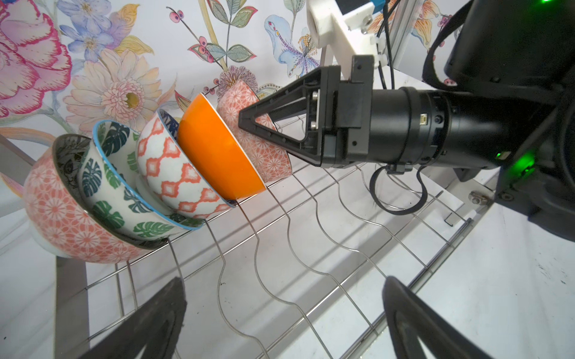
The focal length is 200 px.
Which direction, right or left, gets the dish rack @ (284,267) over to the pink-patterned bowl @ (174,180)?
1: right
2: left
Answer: 2
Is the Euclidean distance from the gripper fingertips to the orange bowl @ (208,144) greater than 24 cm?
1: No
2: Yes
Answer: 1
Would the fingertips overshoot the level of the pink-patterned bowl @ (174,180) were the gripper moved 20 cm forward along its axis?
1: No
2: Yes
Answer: 2
